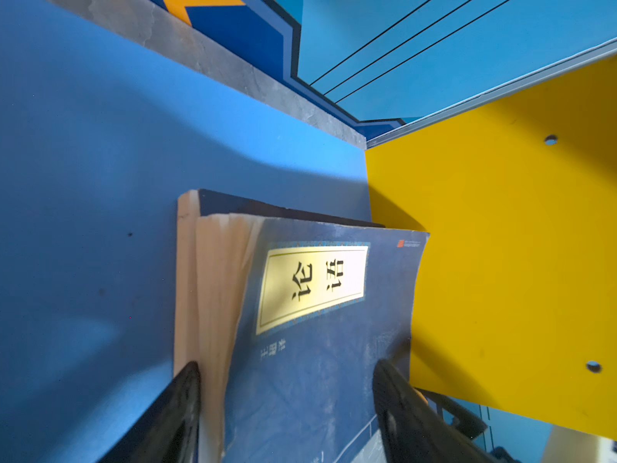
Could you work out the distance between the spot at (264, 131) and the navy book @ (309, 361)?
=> about 124 millimeters
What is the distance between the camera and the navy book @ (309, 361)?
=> about 122 millimeters
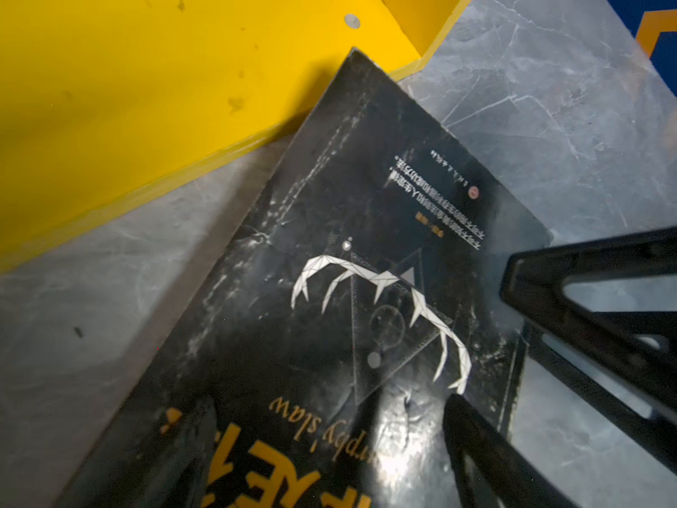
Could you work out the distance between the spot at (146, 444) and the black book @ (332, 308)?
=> about 71 millimeters
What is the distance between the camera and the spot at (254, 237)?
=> about 107 millimeters
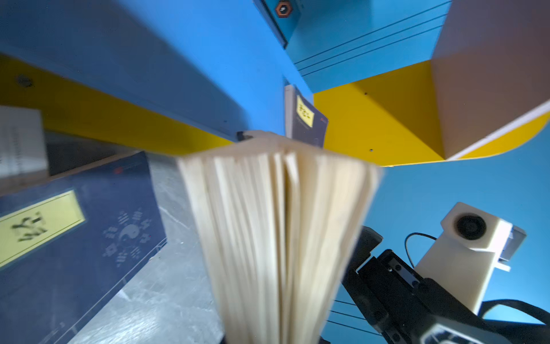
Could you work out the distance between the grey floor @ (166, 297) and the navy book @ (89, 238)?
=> about 159 millimeters
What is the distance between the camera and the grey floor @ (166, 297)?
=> about 87 millimeters
